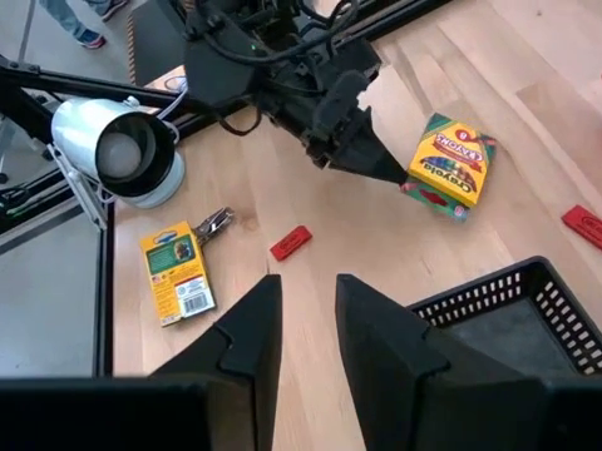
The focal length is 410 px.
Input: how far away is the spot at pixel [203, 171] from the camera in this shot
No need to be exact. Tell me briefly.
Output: About 24 in from the camera.
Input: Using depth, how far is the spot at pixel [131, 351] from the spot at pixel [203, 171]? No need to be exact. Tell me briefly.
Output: Straight line: 11 in.
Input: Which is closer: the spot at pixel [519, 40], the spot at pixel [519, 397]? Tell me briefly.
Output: The spot at pixel [519, 397] is closer to the camera.
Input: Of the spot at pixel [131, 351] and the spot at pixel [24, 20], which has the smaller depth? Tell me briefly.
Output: It's the spot at pixel [131, 351].
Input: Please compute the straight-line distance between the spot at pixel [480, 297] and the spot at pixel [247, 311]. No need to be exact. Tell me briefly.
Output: About 13 in.
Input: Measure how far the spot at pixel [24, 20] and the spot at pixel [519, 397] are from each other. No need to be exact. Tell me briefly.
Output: I get 185 in.
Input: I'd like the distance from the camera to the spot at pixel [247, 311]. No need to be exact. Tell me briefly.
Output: 3 in, roughly.
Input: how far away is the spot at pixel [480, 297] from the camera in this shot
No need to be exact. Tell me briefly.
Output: It's roughly 14 in from the lens.
